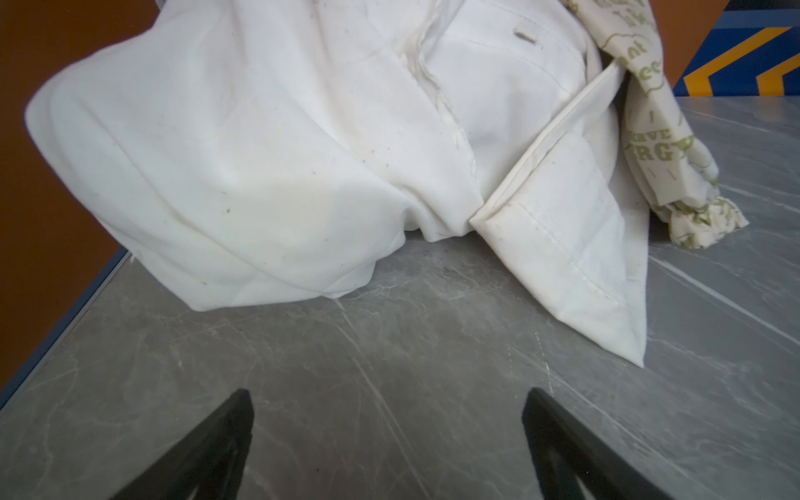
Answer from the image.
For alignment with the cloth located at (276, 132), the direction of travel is left.
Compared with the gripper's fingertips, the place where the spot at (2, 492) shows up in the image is lower.
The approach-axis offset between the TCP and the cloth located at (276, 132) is 3 inches.
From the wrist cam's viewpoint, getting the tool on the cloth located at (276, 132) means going up.
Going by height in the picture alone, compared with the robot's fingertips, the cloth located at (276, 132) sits higher.
